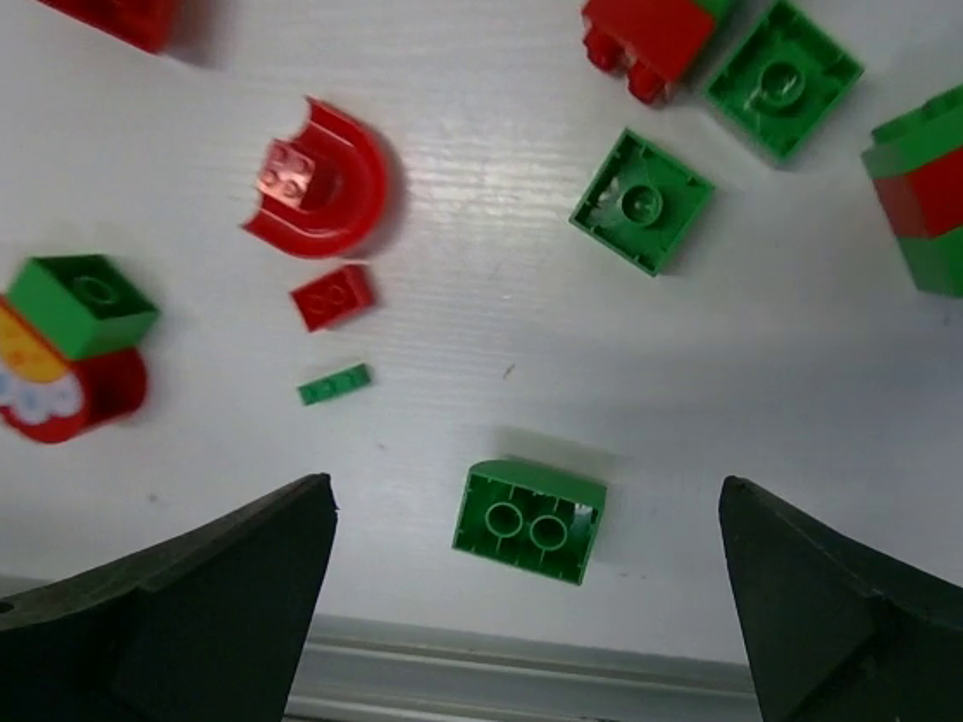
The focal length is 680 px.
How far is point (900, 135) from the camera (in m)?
0.18
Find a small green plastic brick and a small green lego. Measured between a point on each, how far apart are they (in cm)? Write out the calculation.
Small green plastic brick: at (529, 516), depth ≈ 23.5 cm
Small green lego: at (789, 73), depth ≈ 19.0 cm
Offset across the image ≈ 15.2 cm
Depth offset = 23.5 − 19.0 = 4.5 cm
Total distance = √(offset across the image² + depth offset²) = √(15.2² + 4.5²) = 15.9 cm
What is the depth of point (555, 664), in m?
0.27
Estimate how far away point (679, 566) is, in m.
0.25
